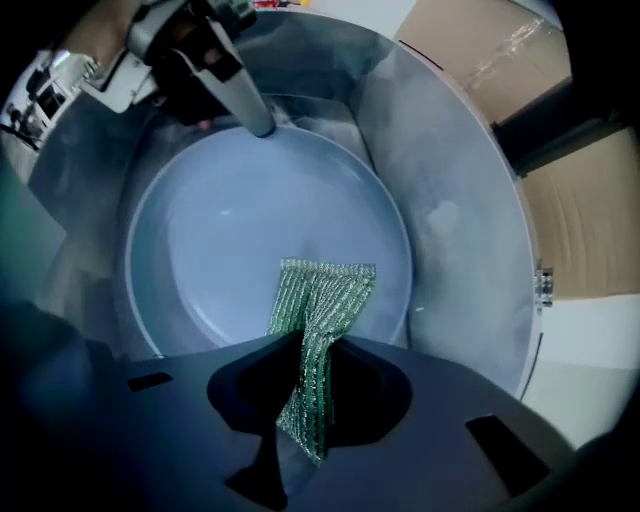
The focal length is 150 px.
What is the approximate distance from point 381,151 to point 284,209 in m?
0.14

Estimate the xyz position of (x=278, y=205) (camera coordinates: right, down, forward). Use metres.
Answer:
(-0.041, -0.051, 0.144)

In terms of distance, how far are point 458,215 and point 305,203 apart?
13.5 cm

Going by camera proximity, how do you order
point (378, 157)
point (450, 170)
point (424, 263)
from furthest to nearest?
point (378, 157) → point (424, 263) → point (450, 170)

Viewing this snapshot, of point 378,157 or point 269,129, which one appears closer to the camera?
point 269,129

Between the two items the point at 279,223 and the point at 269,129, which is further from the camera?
the point at 279,223

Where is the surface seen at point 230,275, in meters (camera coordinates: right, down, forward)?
(-0.088, 0.019, 0.137)

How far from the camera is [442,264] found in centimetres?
11.1

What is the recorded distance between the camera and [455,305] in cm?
10.0

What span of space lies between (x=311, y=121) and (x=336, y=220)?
0.505 ft

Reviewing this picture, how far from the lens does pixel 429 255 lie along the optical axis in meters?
0.12

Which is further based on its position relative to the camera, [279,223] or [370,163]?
[370,163]

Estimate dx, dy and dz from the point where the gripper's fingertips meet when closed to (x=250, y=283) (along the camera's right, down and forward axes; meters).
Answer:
(-0.060, -0.027, 0.032)

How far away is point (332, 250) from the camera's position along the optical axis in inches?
5.88

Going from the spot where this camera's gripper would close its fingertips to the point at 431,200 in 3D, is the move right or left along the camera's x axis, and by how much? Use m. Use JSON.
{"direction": "right", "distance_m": 0.106}

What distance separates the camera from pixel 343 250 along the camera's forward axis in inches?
5.91

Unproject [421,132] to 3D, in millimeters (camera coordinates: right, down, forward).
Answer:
(92, -111, 98)

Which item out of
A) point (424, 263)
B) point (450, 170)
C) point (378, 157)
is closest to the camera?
point (450, 170)

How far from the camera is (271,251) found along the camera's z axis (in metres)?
0.14

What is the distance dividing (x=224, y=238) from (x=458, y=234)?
0.21 m

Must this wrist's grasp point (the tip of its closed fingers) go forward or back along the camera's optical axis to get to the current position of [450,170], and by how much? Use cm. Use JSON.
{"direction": "back", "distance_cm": 2.1}

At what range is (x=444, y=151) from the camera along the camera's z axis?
85 mm

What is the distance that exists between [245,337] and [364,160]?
0.26 meters

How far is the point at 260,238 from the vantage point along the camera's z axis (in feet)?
0.47

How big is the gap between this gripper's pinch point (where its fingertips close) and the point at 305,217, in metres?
0.10

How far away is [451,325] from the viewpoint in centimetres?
10.4
